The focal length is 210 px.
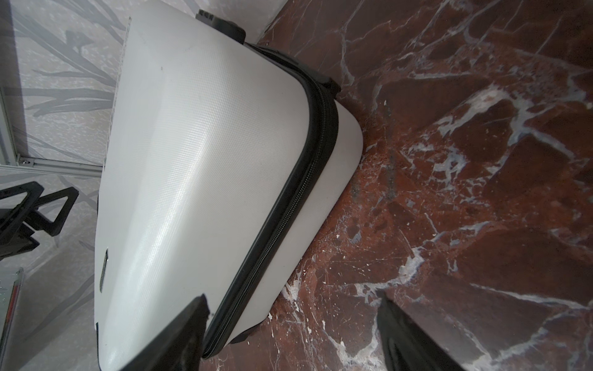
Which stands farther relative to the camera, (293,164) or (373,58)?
(373,58)

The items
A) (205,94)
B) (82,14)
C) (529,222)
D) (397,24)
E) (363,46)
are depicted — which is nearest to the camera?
(205,94)

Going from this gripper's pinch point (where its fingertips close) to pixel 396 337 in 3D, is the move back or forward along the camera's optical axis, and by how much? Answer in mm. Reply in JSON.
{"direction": "back", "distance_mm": 18}

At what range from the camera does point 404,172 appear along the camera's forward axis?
0.223m

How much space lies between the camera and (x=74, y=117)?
1.861 feet

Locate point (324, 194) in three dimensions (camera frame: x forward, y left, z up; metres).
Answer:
(0.238, -0.040, -0.008)

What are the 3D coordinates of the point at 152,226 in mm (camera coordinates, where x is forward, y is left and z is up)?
(159, 103, -28)

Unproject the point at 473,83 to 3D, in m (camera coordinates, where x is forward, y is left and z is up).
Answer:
(0.189, -0.167, 0.088)

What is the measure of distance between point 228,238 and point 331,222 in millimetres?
146

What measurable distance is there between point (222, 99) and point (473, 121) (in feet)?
0.703

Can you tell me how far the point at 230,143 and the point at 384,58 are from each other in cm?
22.0

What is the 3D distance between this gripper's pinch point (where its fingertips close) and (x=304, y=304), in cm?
23.2

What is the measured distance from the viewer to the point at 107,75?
48.7cm

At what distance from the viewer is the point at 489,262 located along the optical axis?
0.564 feet

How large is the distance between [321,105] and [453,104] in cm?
13.1

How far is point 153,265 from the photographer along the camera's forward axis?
0.543ft

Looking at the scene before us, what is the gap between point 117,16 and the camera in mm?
392

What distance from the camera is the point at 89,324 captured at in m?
0.644

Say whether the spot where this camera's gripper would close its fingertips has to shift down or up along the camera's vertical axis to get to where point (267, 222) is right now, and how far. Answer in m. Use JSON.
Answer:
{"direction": "up", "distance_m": 0.020}

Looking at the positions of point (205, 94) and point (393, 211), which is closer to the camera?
point (205, 94)

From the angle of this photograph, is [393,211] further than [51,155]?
No

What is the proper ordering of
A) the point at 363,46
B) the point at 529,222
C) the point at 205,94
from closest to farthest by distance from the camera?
the point at 205,94, the point at 529,222, the point at 363,46

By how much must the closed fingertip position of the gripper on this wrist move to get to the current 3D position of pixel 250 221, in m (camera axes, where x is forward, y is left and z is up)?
(0.089, 0.032, 0.022)

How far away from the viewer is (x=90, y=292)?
2.201 feet

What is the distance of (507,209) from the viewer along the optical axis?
0.549 ft

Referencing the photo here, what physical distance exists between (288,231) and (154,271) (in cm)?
11.9

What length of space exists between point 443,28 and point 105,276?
0.430 meters
